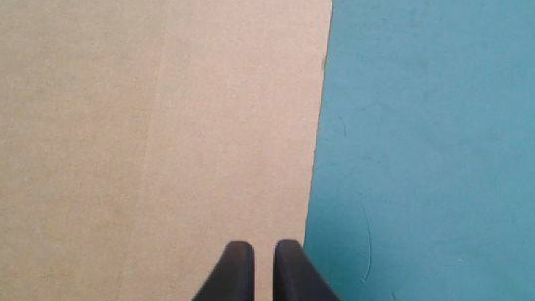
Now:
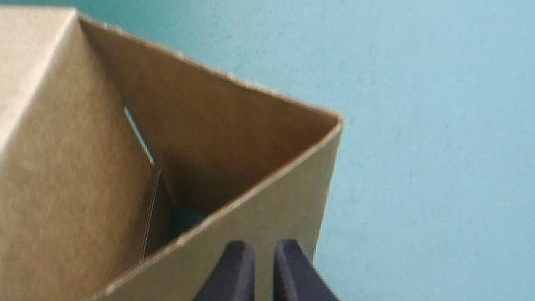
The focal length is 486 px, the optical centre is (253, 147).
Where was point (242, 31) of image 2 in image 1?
out of view
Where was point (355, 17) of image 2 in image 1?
out of view
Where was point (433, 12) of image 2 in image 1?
out of view
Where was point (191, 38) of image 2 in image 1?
out of view
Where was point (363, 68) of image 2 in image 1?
out of view
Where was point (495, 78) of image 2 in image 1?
out of view
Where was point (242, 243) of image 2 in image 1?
on the gripper
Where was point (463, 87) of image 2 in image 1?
out of view
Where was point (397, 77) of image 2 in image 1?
out of view
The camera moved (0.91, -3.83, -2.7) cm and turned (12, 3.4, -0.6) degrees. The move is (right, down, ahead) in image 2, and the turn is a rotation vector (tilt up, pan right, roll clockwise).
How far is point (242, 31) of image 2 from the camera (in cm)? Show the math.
Match in image 1: out of view, so can't triangulate
Depth ≈ 37.6 cm
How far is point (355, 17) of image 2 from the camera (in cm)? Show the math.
Match in image 1: out of view, so can't triangulate
Depth ≈ 37.2 cm
